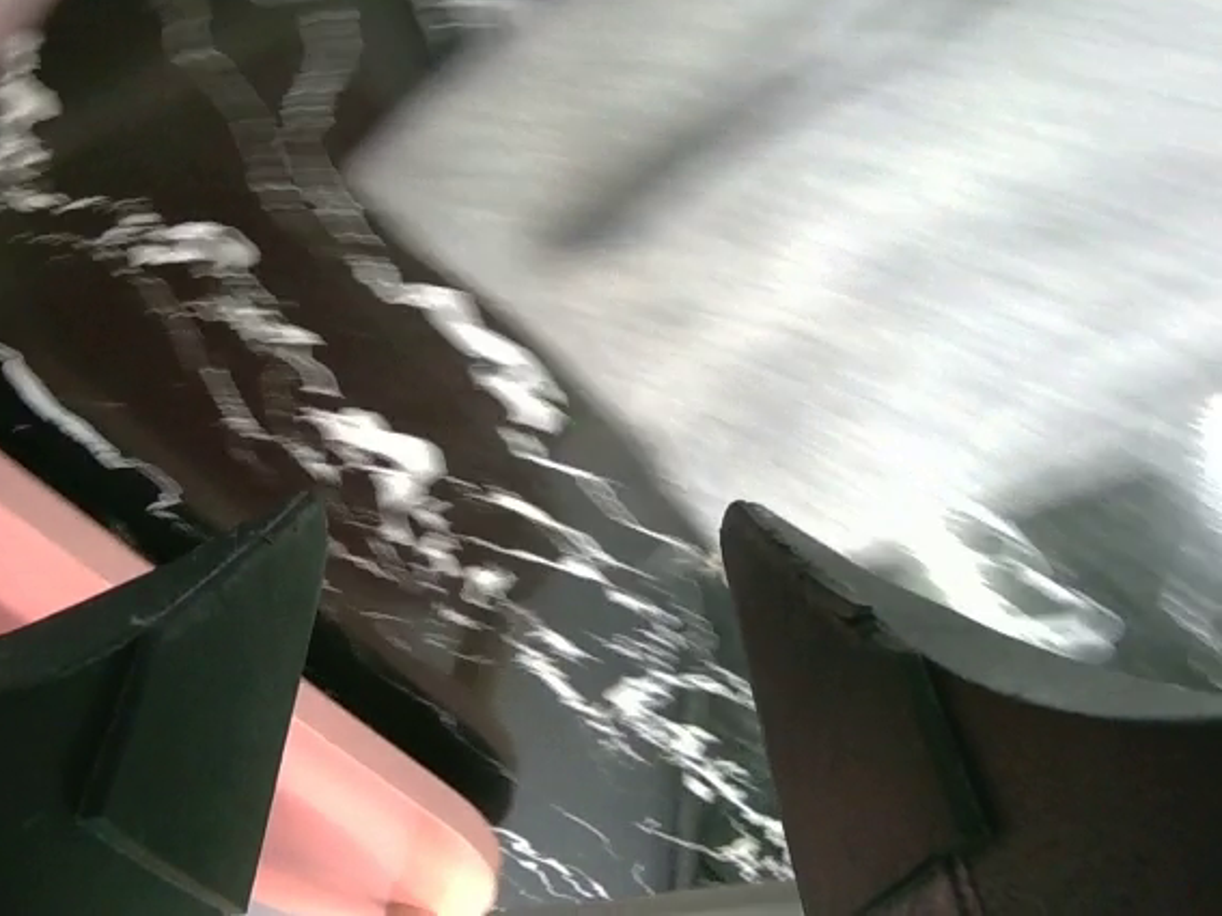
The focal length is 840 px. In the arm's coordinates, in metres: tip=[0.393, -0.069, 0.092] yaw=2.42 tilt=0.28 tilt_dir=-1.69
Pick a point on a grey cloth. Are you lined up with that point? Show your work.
Grey cloth: at (841, 167)
Going straight down, the gripper lands at: (579, 295)
Gap right in the picture ≈ 0.056 m
Gap up in the picture ≈ 0.039 m
Picture right, in the arm's axes = (cos(yaw), sin(yaw)) = (cos(2.42), sin(2.42)) = (-0.751, 0.661)
Picture up, in the arm's axes = (-sin(yaw), cos(yaw)) = (-0.661, -0.751)
Move = gap right × picture right + gap up × picture up = 0.056 × (-0.751, 0.661) + 0.039 × (-0.661, -0.751) = (-0.068, 0.008) m
Goal = tip + move = (0.393, -0.069) + (-0.068, 0.008) = (0.325, -0.061) m
Length of the move = √((-0.068)² + 0.008²) = 0.068 m
Lined up (within 0.02 m)? 0.068 ≥ 0.02, so no
